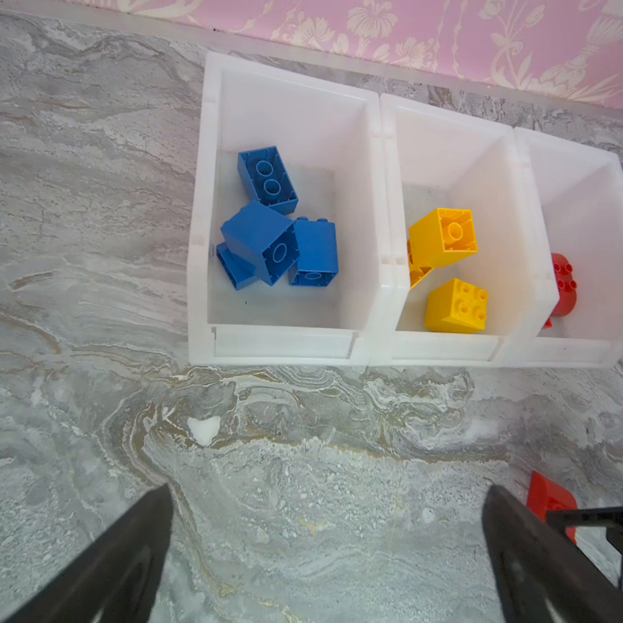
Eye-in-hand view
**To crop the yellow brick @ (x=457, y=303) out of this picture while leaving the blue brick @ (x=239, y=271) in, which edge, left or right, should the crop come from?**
Right.

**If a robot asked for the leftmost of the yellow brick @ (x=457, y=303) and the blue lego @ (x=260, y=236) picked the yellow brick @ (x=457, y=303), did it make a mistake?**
Yes.

